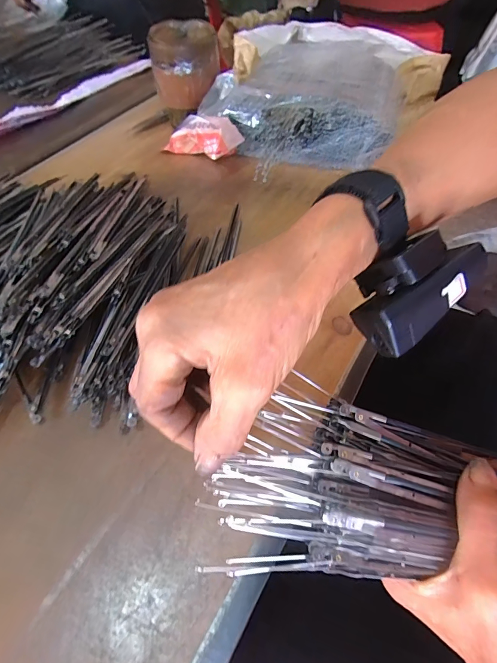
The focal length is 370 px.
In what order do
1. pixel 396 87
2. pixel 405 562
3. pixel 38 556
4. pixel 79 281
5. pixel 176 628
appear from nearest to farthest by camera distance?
pixel 405 562 → pixel 176 628 → pixel 38 556 → pixel 79 281 → pixel 396 87

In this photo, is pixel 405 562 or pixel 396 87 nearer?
pixel 405 562

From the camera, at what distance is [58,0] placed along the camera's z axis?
3.810 feet

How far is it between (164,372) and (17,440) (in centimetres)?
18.0

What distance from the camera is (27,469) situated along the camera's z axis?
261mm

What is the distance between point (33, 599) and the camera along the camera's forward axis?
8.45 inches

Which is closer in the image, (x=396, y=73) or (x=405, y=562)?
(x=405, y=562)

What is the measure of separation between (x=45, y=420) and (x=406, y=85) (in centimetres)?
61.9

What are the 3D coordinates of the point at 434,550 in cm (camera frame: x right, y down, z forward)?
(9.1, 10.7, 17.5)

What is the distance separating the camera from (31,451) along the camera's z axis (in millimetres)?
268

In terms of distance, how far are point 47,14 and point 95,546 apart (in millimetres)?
1521

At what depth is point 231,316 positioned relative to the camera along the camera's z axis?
6.06 inches

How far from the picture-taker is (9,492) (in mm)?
252

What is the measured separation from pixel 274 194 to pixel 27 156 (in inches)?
13.54

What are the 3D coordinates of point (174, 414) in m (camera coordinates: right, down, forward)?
(-0.036, 0.041, 0.181)

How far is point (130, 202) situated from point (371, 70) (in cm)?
38.1

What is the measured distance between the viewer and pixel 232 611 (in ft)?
0.682

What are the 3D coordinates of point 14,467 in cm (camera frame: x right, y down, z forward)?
(-16.6, 9.7, 26.2)

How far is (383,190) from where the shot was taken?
0.169 metres

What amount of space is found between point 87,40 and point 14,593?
2.785ft

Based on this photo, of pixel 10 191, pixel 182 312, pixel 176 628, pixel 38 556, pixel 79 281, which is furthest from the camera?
pixel 10 191

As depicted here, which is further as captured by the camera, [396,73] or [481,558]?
[396,73]

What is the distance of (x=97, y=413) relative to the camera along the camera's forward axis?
0.271m
